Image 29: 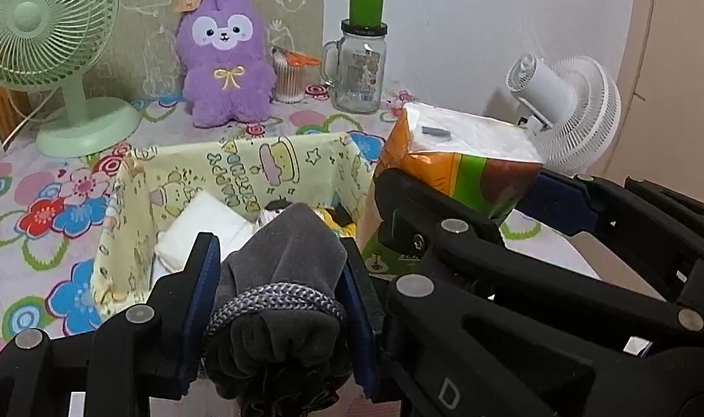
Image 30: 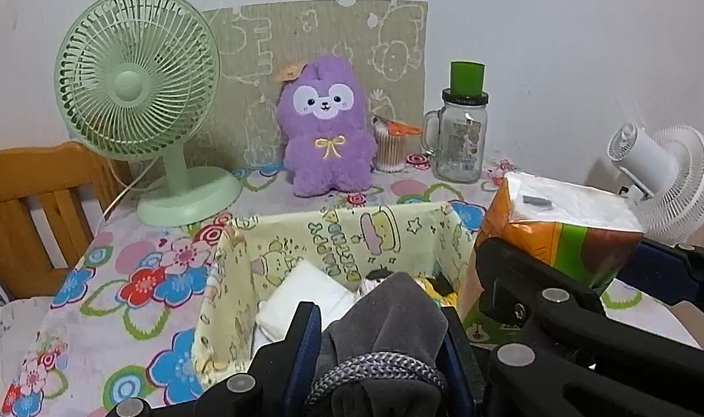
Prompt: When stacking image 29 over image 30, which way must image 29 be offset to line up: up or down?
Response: Down

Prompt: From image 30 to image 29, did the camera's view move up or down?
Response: Down

